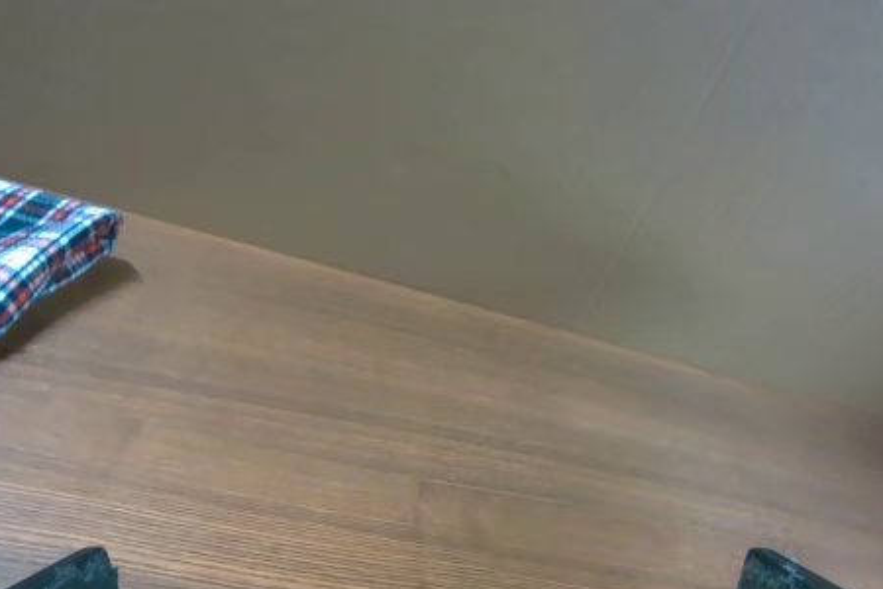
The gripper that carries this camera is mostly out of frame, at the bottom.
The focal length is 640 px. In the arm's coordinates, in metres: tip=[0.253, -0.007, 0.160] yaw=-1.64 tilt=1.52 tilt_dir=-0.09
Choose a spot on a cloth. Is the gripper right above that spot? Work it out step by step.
Cloth: pixel (24, 236)
Where the gripper would land: below the image
Error right in the image ≈ -0.230 m
Error up in the image ≈ 0.322 m
Image right, in the arm's axes = (cos(yaw), sin(yaw)) = (cos(-1.64), sin(-1.64)) = (-0.069, -0.998)
Image up, in the arm's axes = (-sin(yaw), cos(yaw)) = (0.998, -0.069)
Move = error right × image right + error up × image up = -0.230 × (-0.069, -0.998) + 0.322 × (0.998, -0.069) = (0.337, 0.207) m
New position = tip + move = (0.253, -0.007) + (0.337, 0.207) = (0.590, 0.200) m
Length of the move = √(0.337² + 0.207²) = 0.395 m
Lined up (within 0.02 m)? 0.395 ≥ 0.02, so no
